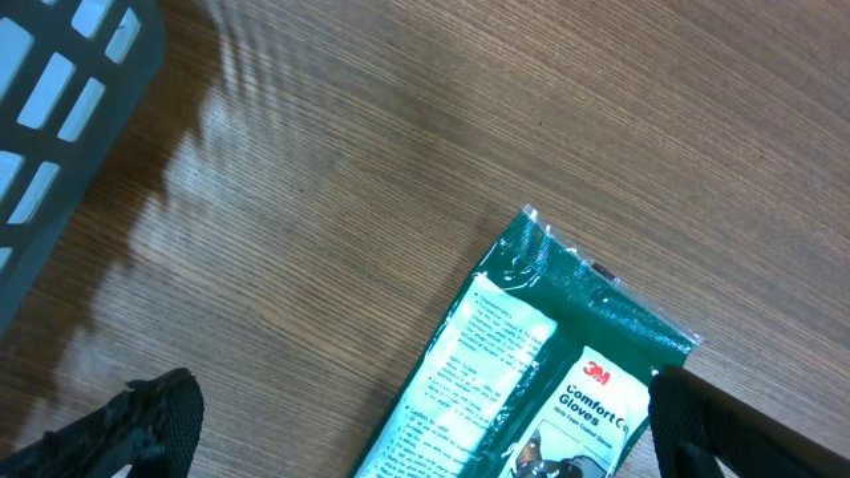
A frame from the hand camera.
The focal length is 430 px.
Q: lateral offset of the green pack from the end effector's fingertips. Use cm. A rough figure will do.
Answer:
right: 5
